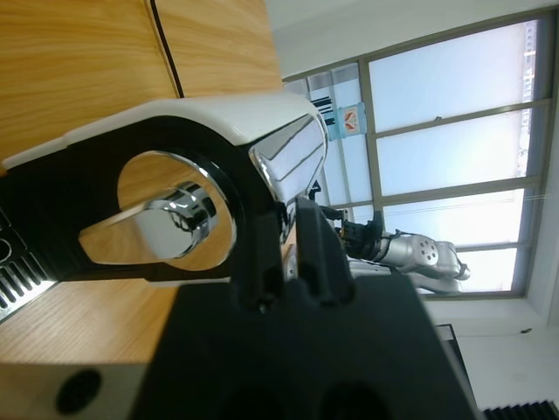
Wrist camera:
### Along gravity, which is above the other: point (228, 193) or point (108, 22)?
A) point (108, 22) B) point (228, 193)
B

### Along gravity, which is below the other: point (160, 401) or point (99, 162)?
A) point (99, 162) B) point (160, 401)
A

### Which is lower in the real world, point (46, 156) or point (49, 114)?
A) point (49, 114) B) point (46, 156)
A

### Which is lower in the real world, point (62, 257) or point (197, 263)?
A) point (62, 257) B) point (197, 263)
A

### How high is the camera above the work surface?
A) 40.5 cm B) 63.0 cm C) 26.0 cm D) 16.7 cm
C

